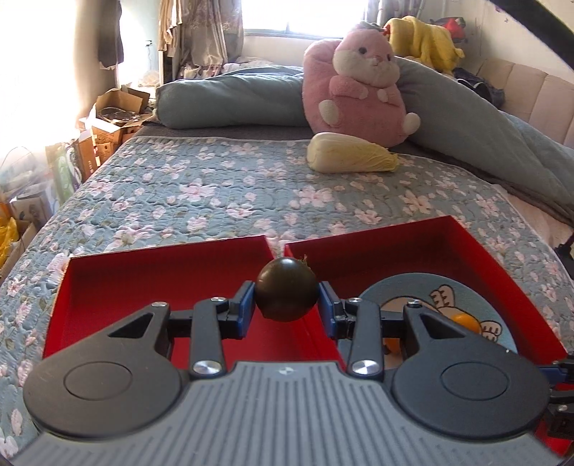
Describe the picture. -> A gripper holds a dark round object over a red open box on a bed with a floral cover, with plush toys and a pale cabbage-like item behind it.
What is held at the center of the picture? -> A dark, round, tomato-like object
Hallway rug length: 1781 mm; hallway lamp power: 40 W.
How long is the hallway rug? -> The hallway rug is 1781 mm long.
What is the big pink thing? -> A plush toy animal
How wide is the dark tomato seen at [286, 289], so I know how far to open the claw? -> Around 3.4 cm.
